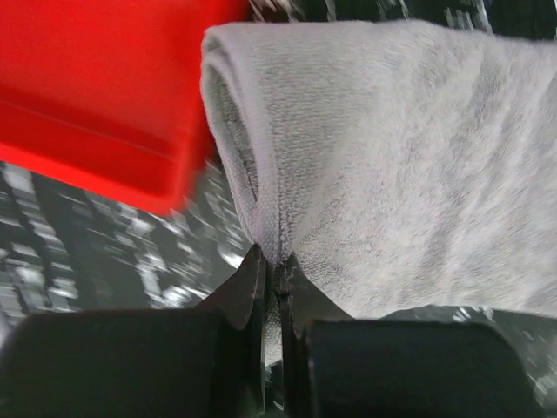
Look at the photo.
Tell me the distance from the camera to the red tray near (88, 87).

29.0 cm

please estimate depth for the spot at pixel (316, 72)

15.1 cm

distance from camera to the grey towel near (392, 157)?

19.2 cm

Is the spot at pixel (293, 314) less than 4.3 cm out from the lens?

No

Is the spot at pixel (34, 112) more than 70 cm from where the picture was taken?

No

